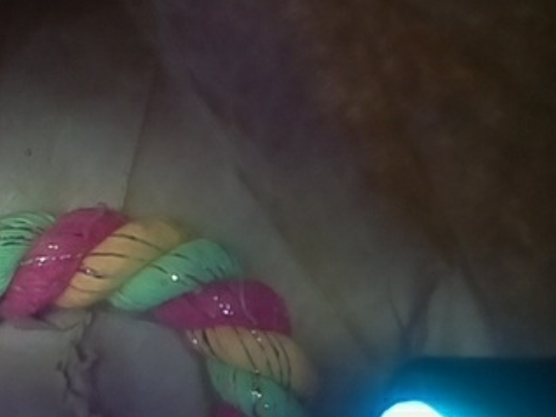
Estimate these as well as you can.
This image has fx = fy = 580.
| point (410, 295) range from camera | 0.12 m |
| point (300, 164) camera depth | 0.12 m |
| point (236, 382) depth estimate | 0.10 m |
| point (264, 96) depth from viewpoint | 0.12 m |
